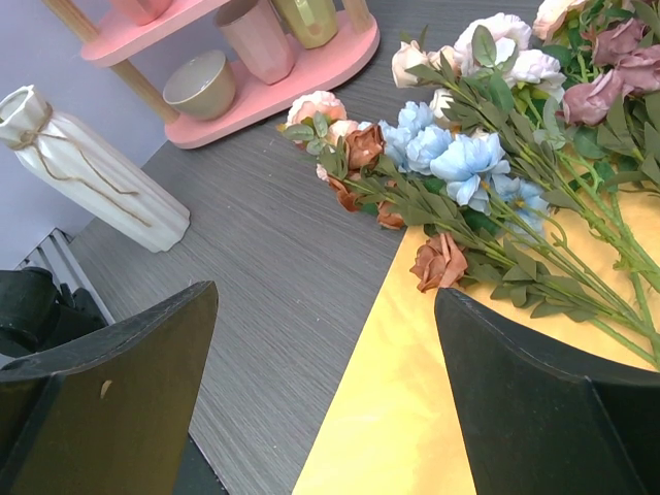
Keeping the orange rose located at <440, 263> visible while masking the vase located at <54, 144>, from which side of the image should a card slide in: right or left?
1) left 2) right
1
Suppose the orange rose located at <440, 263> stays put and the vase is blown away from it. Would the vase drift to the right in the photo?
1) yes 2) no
2
